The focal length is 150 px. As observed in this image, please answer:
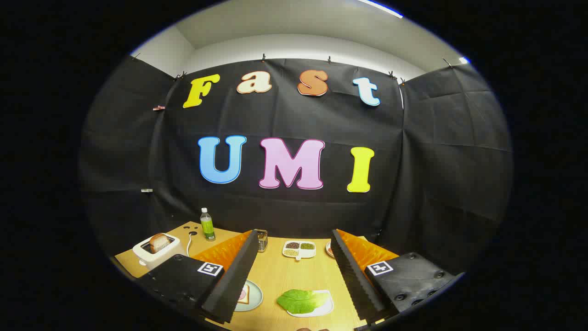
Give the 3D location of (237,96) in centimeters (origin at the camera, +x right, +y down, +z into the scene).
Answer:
(-39.6, -55.5, 80.3)

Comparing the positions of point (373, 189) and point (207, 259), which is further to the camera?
point (373, 189)

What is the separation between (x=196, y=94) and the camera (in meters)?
0.779

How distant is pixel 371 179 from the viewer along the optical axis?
869mm

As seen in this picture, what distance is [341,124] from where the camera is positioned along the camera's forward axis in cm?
84.6

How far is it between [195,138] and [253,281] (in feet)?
3.163

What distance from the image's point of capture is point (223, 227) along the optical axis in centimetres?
82.8

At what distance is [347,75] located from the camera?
0.836 meters

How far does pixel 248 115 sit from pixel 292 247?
87.6 cm

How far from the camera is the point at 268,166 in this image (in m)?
0.826

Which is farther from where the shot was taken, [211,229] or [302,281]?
[211,229]

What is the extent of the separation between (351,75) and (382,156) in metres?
0.714

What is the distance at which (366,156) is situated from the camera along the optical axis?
0.859 metres

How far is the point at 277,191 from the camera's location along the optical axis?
837 millimetres

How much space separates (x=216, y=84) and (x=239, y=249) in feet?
3.851

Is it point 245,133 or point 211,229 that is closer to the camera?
point 211,229

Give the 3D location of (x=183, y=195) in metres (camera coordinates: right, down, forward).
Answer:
(-0.789, 0.186, 0.808)
